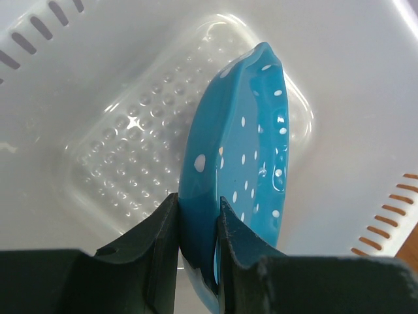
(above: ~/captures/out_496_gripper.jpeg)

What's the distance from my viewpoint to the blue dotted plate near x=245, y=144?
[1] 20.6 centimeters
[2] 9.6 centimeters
1
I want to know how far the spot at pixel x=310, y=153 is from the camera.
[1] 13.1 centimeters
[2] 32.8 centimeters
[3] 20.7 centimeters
2
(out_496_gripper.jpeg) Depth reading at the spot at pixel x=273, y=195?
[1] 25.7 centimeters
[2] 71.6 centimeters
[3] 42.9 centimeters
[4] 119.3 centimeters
1
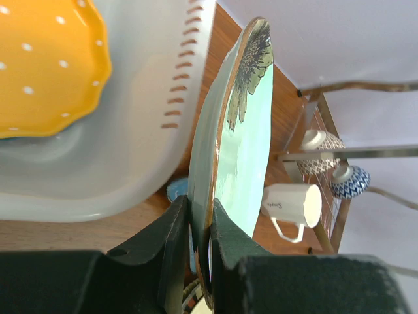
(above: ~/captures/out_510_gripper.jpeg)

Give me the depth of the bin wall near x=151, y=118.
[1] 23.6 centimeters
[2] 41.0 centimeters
1
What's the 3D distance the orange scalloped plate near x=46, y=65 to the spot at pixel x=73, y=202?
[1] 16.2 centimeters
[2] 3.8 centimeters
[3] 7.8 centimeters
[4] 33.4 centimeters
1
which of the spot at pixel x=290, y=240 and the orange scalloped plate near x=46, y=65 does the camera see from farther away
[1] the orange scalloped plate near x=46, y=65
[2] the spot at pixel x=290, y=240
2
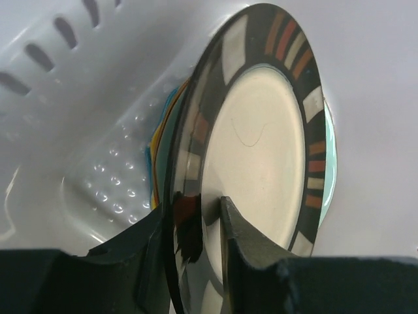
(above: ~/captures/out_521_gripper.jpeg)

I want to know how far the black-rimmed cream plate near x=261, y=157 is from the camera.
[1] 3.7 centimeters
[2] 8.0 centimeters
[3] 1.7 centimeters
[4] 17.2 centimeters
4
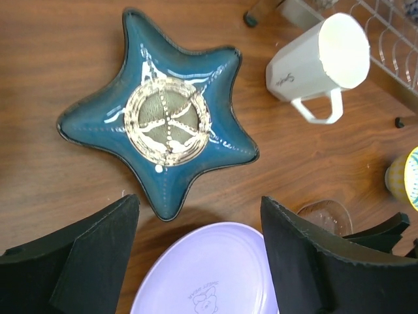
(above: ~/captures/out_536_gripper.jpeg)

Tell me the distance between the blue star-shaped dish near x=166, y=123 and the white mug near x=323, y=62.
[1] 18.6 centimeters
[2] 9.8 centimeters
1
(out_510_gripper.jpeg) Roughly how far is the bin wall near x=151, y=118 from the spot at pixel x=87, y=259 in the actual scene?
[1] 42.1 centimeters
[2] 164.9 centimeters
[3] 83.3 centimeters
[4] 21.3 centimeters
4
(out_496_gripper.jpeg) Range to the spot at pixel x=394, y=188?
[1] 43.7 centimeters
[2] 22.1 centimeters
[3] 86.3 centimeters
2
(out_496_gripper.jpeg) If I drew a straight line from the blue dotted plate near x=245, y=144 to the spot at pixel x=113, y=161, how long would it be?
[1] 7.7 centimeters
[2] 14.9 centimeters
2
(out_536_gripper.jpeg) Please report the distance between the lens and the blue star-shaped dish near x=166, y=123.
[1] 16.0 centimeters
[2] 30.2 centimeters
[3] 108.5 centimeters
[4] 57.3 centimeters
2
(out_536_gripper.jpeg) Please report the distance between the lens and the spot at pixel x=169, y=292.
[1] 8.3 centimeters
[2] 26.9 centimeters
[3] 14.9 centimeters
2
